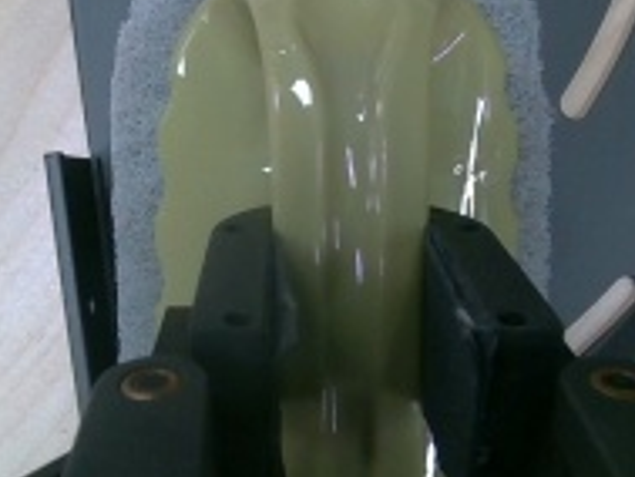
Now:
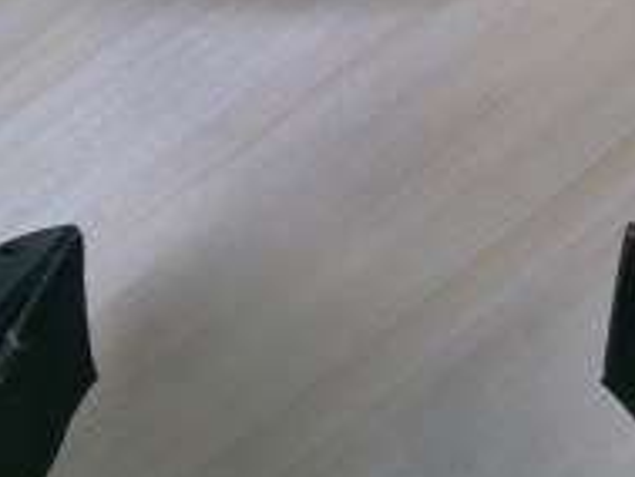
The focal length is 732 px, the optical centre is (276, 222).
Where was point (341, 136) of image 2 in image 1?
out of view
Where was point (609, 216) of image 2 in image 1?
out of view
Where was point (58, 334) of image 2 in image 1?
on the gripper
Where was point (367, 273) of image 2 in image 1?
out of view
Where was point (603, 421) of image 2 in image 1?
out of view
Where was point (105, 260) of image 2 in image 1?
out of view
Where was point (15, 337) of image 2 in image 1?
on the gripper
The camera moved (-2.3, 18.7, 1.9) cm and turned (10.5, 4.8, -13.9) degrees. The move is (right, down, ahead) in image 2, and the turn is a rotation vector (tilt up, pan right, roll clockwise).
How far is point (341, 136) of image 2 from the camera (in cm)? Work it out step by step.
Match in image 1: out of view, so can't triangulate
Depth ≈ 14.7 cm
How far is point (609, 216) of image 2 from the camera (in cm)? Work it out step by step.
Match in image 1: out of view, so can't triangulate
Depth ≈ 15.3 cm
